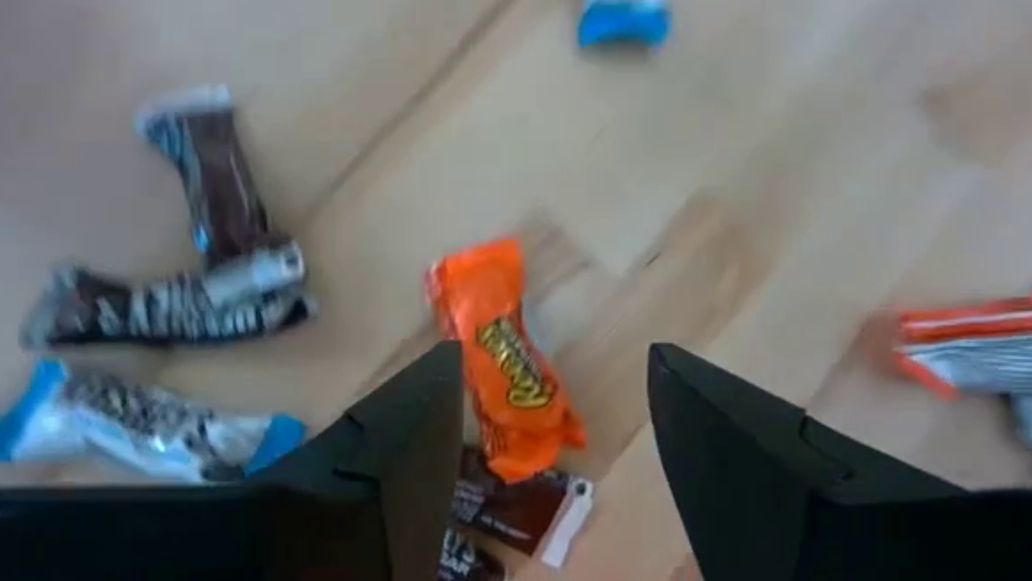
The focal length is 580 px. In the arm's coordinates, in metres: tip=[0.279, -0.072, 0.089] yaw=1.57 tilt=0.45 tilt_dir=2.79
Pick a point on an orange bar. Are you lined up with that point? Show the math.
Orange bar: pixel (510, 365)
Going straight down, the gripper lands at: (498, 342)
Gap right in the image ≈ 0.004 m
Gap up in the image ≈ -0.008 m
Image right, in the arm's axes = (cos(yaw), sin(yaw)) = (cos(1.57), sin(1.57)) = (0.001, 1.000)
Image up, in the arm's axes = (-sin(yaw), cos(yaw)) = (-1.000, 0.001)
Move = gap right × image right + gap up × image up = 0.004 × (0.001, 1.000) + (-0.008) × (-1.000, 0.001) = (0.008, 0.004) m
New position = tip + move = (0.279, -0.072) + (0.008, 0.004) = (0.287, -0.068) m
Length of the move = √(0.008² + 0.004²) = 0.009 m
Lined up (within 0.02 m)? 0.009 < 0.02, so yes
